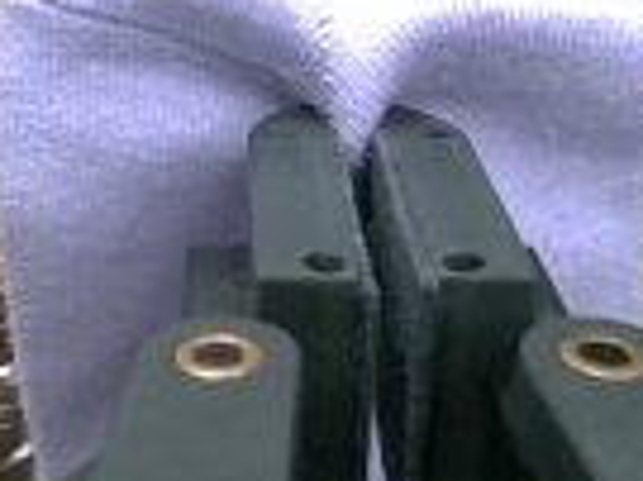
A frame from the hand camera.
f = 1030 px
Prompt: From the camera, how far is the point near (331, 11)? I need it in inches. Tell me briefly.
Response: Roughly 4.0 in from the viewpoint.

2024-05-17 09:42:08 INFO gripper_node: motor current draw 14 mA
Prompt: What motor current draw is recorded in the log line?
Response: 14 mA

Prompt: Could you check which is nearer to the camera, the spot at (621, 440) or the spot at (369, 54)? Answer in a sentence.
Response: I'd say the spot at (621, 440).

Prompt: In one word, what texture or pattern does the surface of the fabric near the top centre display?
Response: Ribbed

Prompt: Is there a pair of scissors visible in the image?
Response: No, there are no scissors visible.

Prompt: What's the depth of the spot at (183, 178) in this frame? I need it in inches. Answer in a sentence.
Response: I'd estimate 4.5 in.

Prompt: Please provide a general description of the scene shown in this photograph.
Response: A close view shows two dark gripper jaws pinching a piece of soft, pale lavender fabric between them. The fabric fills most of the background, and brass-coloured rings are visible on the dark parts at the lower left and lower right.

